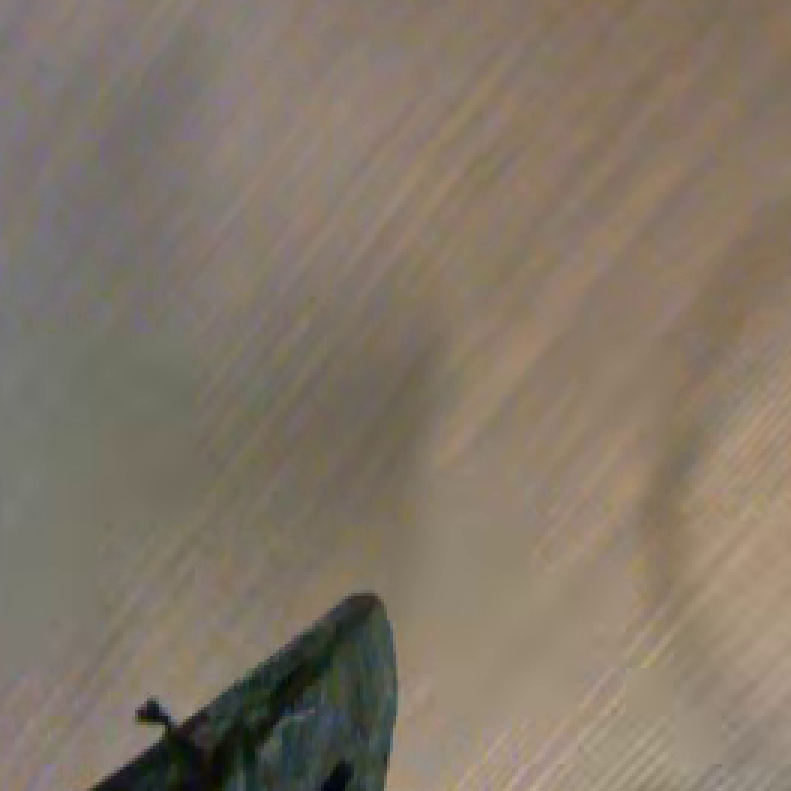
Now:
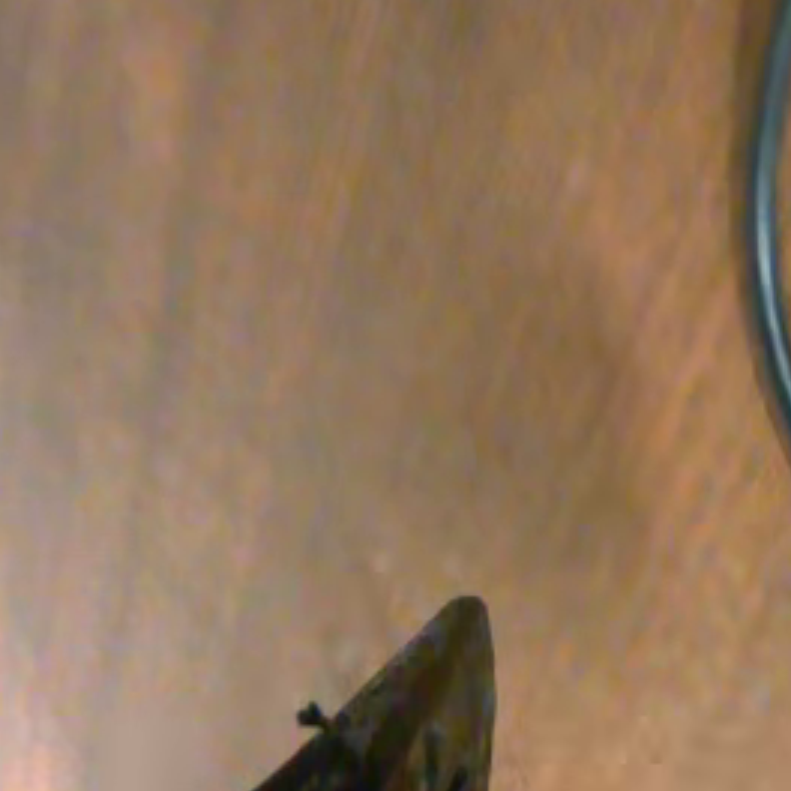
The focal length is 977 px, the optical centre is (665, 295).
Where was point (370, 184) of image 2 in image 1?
[207, 18]
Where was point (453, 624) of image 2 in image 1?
on the gripper
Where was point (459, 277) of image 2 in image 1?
[258, 96]
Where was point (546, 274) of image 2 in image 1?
[327, 105]
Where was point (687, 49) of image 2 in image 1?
out of view
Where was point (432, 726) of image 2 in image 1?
on the gripper
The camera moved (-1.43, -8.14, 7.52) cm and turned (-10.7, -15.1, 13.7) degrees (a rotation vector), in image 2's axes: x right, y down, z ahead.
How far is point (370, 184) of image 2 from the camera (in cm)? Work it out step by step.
Same point in image 1: (207, 18)
Lens distortion: small
Without the rotation = (207, 18) rotated by (10.7, 15.1, -13.7) degrees = (403, -69)
Shift in y = -69 - 184 = -253 px
Pixels from centre = -69 - 295 = -364 px
Depth = (focal length * move down - pixels from centre * move ahead) / shift = (977 * (-8.14) - (-364) * 7.52) / (-253) = (-7952.78 - (-2737.28)) / (-253) = -5215.5 / (-253) = 20.6 cm
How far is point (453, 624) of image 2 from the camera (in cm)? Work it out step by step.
Same point in image 1: it moves with the camera, so can't triangulate
Estimated depth: about 8.5 cm
